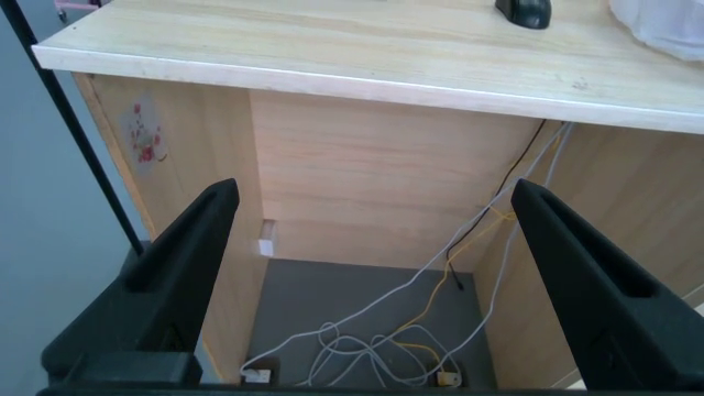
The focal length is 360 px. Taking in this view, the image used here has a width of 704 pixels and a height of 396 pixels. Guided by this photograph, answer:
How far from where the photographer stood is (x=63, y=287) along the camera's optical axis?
1.05 m

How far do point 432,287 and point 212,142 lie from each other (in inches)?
35.49

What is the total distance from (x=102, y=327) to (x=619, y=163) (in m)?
0.85

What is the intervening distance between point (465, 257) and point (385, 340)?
38.4cm

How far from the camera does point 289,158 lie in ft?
3.18

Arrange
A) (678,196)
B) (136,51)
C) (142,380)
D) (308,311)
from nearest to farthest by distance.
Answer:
1. (142,380)
2. (136,51)
3. (678,196)
4. (308,311)

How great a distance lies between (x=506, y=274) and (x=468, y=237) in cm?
16.0

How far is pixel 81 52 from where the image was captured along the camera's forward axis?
259 mm

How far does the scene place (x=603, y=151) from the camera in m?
0.74

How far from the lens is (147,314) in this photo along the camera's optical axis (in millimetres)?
76

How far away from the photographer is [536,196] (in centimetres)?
12.2

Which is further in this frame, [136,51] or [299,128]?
[299,128]

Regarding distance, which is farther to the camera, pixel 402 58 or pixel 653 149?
pixel 653 149

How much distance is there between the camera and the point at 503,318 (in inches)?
42.45

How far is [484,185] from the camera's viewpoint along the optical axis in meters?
1.02

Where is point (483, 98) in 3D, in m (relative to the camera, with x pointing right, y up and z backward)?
(0.098, 0.078, -0.270)

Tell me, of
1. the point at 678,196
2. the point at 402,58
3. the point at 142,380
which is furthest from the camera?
the point at 678,196

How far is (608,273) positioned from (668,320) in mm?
19

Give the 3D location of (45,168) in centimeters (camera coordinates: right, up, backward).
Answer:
(-92.0, 11.0, -110.9)

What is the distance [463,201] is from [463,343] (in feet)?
1.46

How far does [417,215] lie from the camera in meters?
1.12

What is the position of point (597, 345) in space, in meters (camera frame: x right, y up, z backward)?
(0.060, -0.034, -0.089)

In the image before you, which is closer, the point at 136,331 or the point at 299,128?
the point at 136,331
